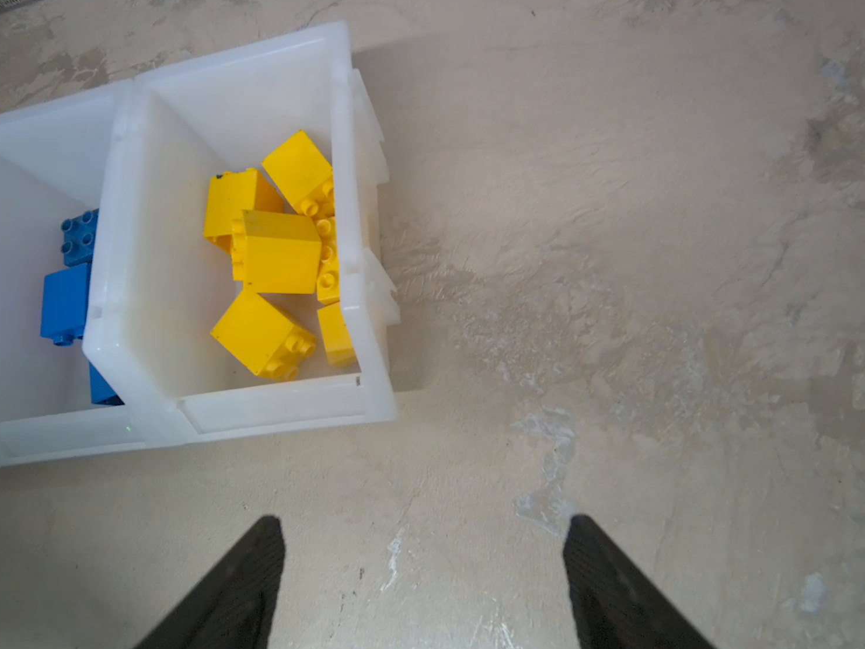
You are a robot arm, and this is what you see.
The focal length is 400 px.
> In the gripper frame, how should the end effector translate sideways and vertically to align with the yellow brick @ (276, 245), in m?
Left: 0.075 m and up: 0.026 m
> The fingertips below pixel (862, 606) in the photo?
No
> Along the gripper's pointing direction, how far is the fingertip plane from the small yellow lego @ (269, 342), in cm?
12.0 cm
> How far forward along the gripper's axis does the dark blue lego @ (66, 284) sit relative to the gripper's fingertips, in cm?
16.7 cm
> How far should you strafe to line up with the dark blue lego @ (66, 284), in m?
Left: 0.218 m
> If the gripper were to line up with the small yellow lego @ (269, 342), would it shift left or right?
Left
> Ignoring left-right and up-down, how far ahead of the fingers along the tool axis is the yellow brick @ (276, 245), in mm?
142 mm
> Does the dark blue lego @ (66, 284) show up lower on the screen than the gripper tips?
No
